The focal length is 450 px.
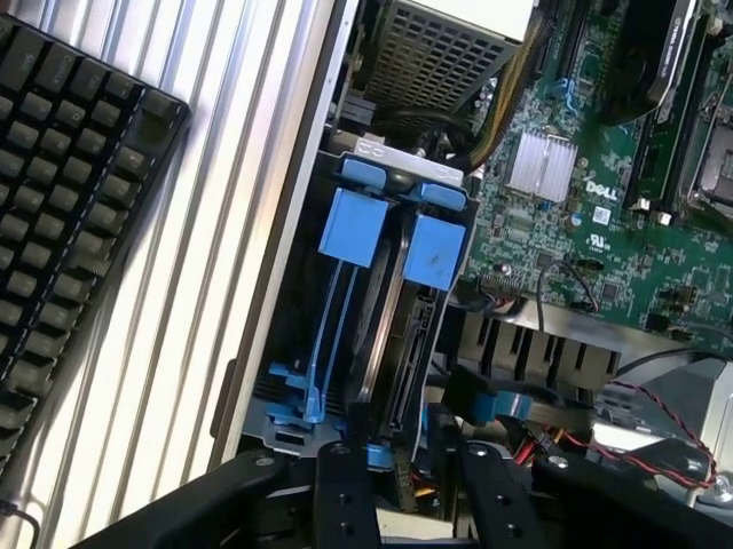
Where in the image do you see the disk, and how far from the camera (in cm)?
(392, 337), 18.5 cm

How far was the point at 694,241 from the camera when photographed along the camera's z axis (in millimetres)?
352

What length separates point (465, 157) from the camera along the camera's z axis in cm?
24.8

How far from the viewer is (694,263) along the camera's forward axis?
1.157ft

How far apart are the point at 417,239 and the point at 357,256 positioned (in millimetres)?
24

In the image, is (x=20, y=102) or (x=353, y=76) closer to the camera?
(x=353, y=76)

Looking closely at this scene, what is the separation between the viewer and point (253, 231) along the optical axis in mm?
326

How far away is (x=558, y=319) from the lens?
34.8cm

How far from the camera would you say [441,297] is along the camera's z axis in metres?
0.189

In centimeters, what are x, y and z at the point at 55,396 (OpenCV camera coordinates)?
(-21.0, 7.9, 30.1)

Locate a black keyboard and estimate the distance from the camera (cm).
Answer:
[69, 193], 27.2 cm

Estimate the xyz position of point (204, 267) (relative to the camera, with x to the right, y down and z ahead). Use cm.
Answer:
(-11.6, -0.9, 32.2)

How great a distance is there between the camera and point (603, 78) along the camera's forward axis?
0.336 m

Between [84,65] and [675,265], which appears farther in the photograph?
[675,265]

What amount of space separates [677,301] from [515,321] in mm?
129

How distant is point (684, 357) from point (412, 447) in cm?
29.6

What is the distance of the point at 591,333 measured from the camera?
0.353m

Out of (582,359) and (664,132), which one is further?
(664,132)

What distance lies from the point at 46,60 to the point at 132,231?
11.2cm
